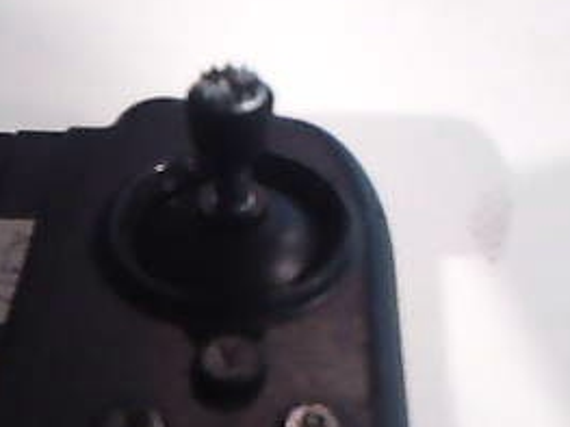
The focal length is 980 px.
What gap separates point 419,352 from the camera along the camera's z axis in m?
0.157

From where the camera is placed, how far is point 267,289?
99mm

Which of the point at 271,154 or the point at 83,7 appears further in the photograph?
the point at 83,7

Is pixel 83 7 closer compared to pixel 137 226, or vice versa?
pixel 137 226

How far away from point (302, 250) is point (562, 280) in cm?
7.9

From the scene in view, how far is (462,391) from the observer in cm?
15.2

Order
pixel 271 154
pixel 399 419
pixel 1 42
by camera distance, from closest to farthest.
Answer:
pixel 399 419 < pixel 271 154 < pixel 1 42

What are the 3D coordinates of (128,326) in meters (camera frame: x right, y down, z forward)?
(-0.015, 0.011, 0.097)

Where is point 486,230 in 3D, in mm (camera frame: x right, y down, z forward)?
(36, 3, 173)

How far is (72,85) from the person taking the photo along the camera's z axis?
0.192m

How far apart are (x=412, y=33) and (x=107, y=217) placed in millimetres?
117

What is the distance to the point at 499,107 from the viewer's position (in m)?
0.194

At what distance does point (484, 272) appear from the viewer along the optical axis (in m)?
0.167

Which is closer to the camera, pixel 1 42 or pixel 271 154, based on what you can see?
pixel 271 154

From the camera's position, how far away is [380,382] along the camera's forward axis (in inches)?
3.59

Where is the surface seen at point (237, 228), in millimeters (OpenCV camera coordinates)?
(-5, 2, 103)

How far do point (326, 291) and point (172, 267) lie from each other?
0.016 meters

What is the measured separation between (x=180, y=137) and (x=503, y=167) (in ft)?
0.276

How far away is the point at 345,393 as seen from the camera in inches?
3.55

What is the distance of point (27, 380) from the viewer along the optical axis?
9.4cm

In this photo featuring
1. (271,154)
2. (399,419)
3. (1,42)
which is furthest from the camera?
(1,42)

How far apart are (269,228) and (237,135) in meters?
0.012
